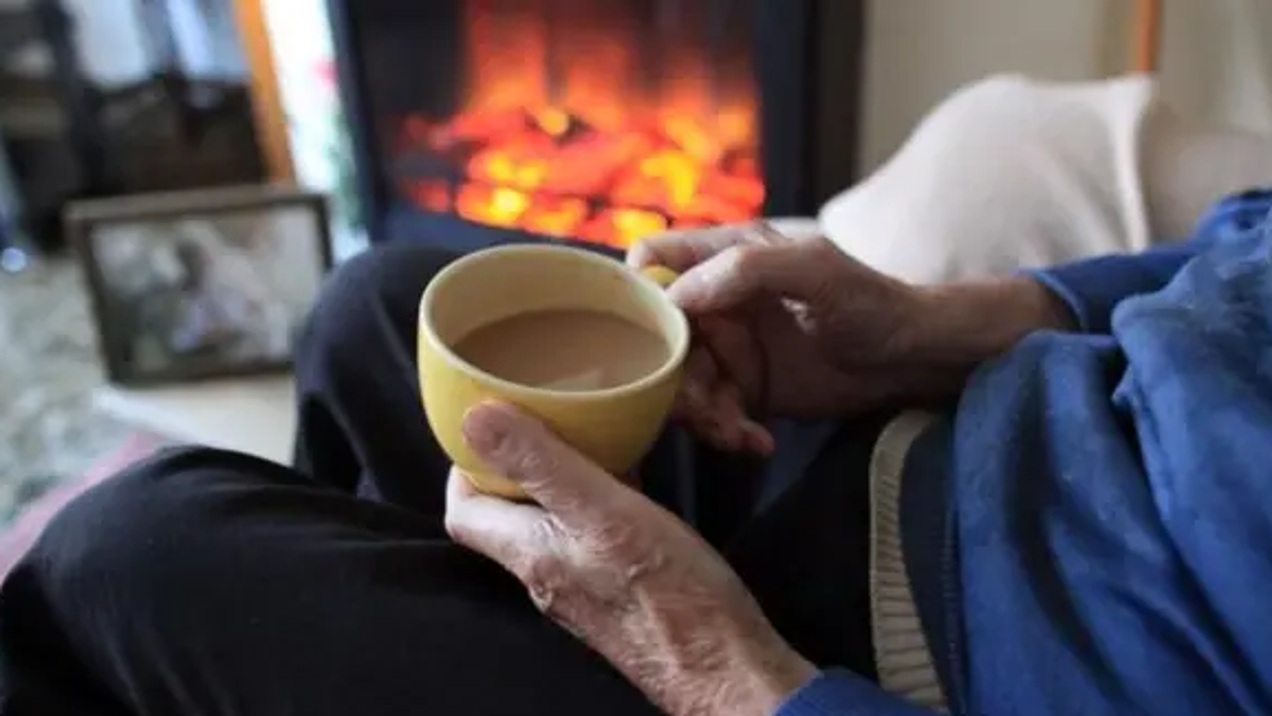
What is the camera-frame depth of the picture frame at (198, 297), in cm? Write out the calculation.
Edge pixels: (69, 238), (329, 238)
Physical size parallel to the image plane ≈ 29.8 cm
Size in pixels = 329 - 69 = 260 px
Focal length ≈ 1500 px
Distance from the camera = focal length * physical size / size in pixels = 1500 * 29.8 / 260 = 171.9 cm
